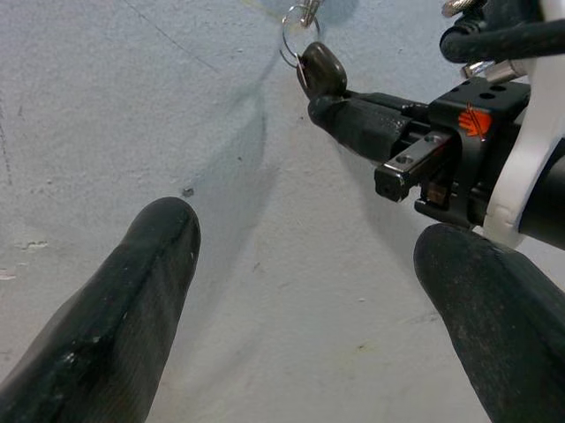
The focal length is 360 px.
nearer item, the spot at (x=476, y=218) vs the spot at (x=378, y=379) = The spot at (x=476, y=218)
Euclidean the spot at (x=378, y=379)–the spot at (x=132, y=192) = 31cm
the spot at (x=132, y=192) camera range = 24cm
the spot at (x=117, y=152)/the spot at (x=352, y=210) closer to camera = The spot at (x=117, y=152)
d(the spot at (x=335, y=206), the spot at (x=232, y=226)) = 8cm
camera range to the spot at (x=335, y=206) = 28cm
